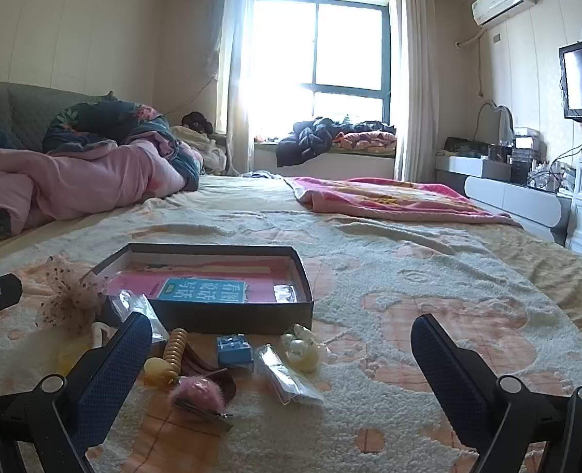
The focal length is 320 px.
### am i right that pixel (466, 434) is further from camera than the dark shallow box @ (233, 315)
no

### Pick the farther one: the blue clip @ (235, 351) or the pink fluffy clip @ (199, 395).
the blue clip

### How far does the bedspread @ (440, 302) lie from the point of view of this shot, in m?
0.425 metres

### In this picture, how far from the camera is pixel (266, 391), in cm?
24.5 centimetres

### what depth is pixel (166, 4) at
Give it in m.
2.566 metres

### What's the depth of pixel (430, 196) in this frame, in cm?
136.7 centimetres

